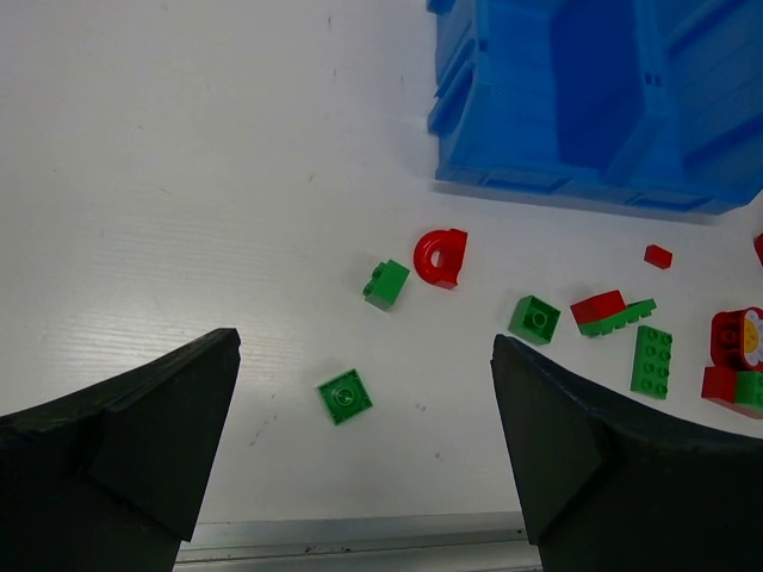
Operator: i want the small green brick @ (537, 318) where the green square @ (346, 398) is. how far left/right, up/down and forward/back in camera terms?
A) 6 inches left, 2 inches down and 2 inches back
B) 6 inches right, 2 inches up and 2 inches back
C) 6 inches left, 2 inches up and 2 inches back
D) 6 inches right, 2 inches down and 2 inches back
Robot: A)
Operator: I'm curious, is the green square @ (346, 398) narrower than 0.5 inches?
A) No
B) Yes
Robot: A)
